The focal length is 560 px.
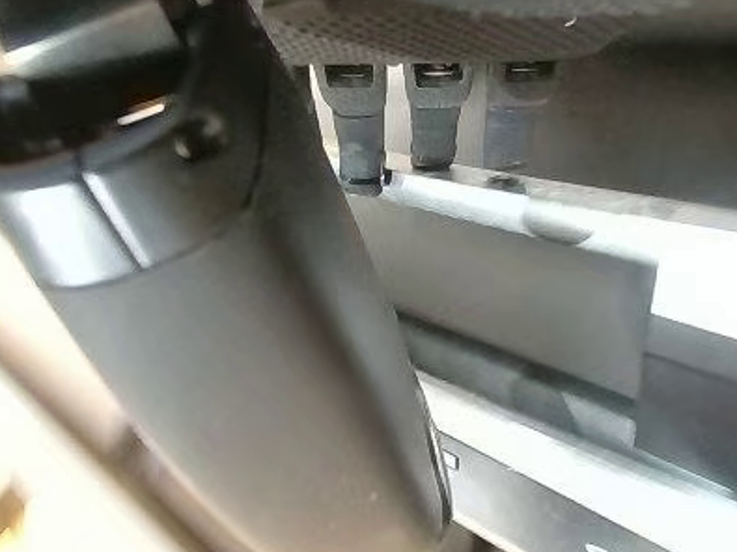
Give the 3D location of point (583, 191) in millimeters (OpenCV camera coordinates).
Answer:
(54, -21, 139)

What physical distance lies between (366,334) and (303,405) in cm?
1.2

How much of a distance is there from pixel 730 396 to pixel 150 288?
0.148 metres

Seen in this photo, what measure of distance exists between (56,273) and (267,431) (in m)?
0.030

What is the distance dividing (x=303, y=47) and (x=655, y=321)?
10.5cm

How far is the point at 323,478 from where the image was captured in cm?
7.8

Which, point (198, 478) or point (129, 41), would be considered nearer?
point (129, 41)

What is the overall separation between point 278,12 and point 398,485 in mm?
67

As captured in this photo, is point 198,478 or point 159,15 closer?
point 159,15

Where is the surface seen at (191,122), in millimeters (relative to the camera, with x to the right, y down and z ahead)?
(-16, -14, 53)

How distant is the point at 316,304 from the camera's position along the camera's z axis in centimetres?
6.5

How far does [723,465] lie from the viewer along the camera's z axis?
14.5 centimetres

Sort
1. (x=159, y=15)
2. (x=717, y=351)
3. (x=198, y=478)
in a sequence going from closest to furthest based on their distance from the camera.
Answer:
1. (x=159, y=15)
2. (x=198, y=478)
3. (x=717, y=351)

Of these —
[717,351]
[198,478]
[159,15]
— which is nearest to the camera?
[159,15]

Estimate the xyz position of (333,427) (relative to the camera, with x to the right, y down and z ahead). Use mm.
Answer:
(-5, 20, 73)

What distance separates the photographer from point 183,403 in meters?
0.067

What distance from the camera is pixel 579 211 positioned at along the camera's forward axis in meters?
0.138

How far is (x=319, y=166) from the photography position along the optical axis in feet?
0.218

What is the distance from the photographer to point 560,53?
0.080 meters

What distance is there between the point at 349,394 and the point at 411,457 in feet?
0.067

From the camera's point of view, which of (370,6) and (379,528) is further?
(379,528)

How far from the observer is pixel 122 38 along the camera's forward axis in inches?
2.08

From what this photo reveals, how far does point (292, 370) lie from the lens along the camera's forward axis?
0.067 meters
